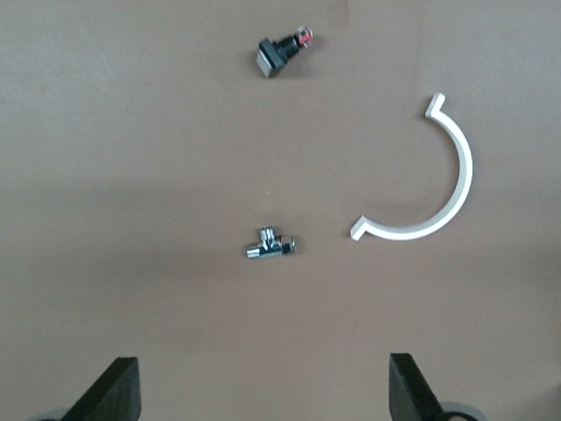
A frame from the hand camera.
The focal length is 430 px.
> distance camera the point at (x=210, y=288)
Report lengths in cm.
~55.5 centimeters
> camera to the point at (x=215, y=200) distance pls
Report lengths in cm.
~52.9 centimeters
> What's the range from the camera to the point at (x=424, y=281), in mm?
~535 millimeters
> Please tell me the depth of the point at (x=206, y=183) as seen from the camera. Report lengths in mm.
~525 millimeters
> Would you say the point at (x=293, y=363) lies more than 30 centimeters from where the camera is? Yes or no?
yes
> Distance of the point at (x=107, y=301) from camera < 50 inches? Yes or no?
yes
